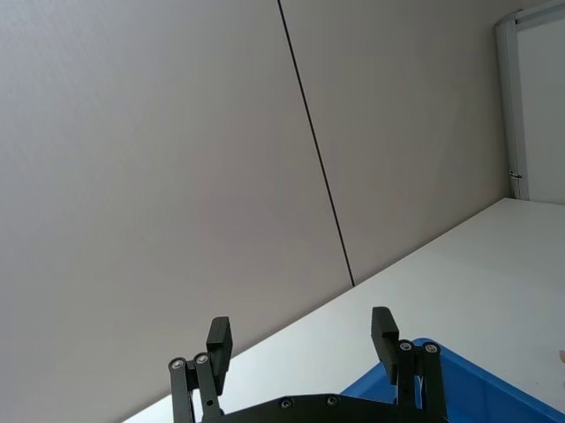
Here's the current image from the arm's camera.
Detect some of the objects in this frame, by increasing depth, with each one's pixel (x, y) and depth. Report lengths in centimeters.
- blue plastic bin: [473, 394]; 31.5 cm
- white board: [541, 48]; 60.5 cm

